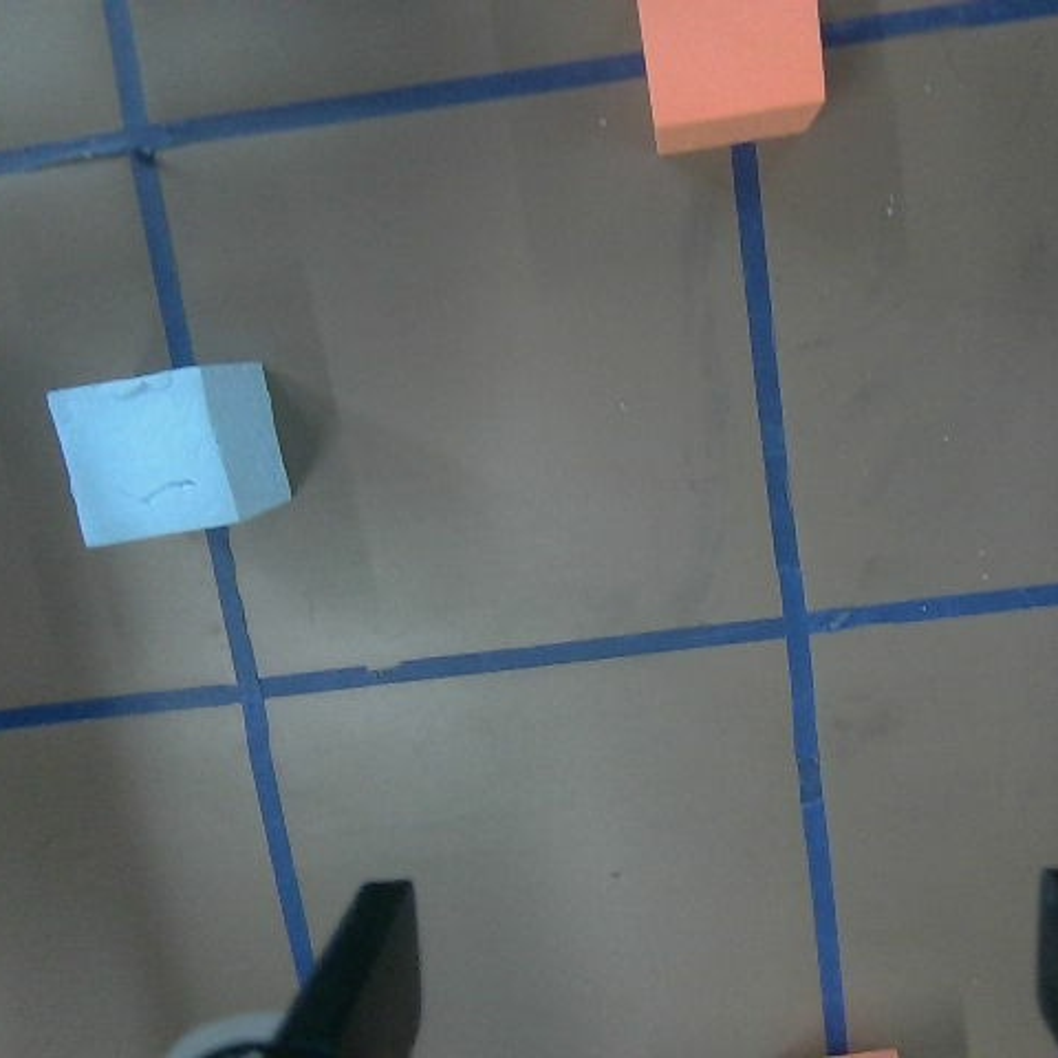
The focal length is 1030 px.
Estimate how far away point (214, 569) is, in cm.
45.3
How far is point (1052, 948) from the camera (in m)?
0.139
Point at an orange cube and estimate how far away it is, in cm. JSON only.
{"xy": [732, 65], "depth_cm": 34.6}
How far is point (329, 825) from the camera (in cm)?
47.4
